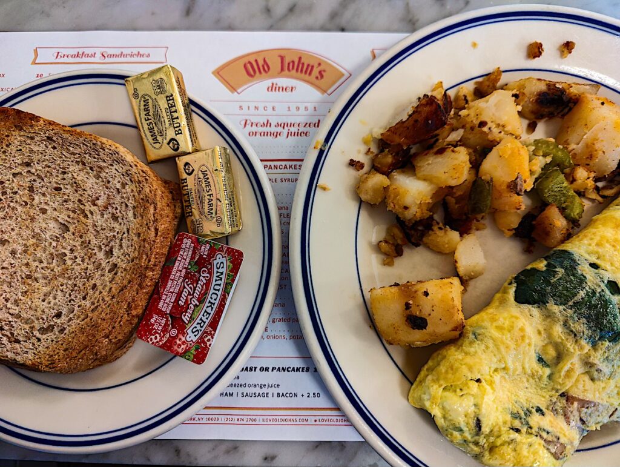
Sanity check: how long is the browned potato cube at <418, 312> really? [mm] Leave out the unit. 38
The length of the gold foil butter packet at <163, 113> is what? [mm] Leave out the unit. 40
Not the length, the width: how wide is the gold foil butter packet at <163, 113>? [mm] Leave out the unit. 25
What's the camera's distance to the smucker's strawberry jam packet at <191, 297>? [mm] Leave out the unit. 254
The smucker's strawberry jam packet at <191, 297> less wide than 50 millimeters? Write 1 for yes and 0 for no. 1
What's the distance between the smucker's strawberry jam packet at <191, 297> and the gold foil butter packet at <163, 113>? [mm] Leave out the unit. 84
